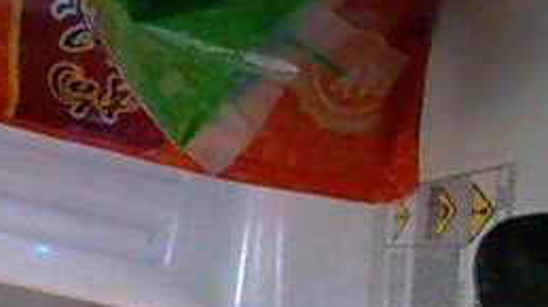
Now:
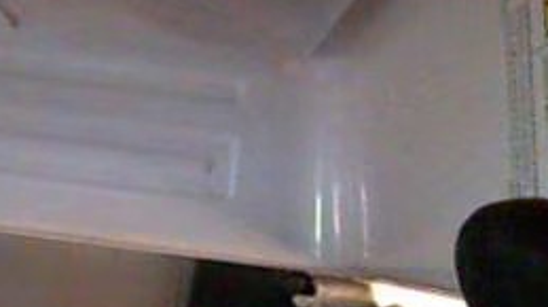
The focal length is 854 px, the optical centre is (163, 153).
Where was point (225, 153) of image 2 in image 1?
[165, 229]
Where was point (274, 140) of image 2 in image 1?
[207, 222]
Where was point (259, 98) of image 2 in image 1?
[198, 185]
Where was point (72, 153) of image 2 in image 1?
[33, 216]
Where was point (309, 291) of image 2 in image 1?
out of view
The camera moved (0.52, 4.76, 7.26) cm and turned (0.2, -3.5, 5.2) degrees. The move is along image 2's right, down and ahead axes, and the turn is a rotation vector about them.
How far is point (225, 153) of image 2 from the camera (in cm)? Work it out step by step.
In image 1: (165, 229)
Lens distortion: small
With the camera's turn undone = (165, 229) rotated by (-0.2, 3.5, -5.2) degrees = (224, 229)
Disparity in y = 229 - 153 = 76 px
Pixels from centre = 229 - 153 = 76 px
Depth = (focal length * move down - pixels from centre * move ahead) / disparity = (854 * 4.76 - 76 * 7.26) / 76 = (4065.04 - 551.76) / 76 = 3513.28 / 76 = 46.2 cm
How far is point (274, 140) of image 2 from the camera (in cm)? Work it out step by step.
In image 1: (207, 222)
Lens distortion: small
With the camera's turn undone = (207, 222) rotated by (-0.2, 3.5, -5.2) degrees = (266, 219)
Disparity in y = 219 - 140 = 79 px
Pixels from centre = 219 - 153 = 66 px
Depth = (focal length * move down - pixels from centre * move ahead) / disparity = (854 * 4.76 - 66 * 7.26) / 79 = (4065.04 - 479.16) / 79 = 3585.88 / 79 = 45.4 cm
